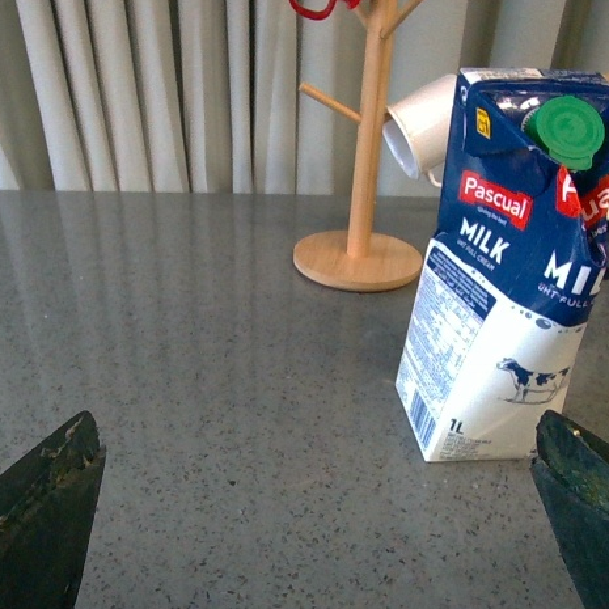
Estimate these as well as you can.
> Does reaching the wooden mug tree at (360, 184) mean moving the hand left or right?
Hmm, right.
> Advance the TCP 10 inches along its approach direction: would it remain short of the wooden mug tree at (360, 184)?
yes
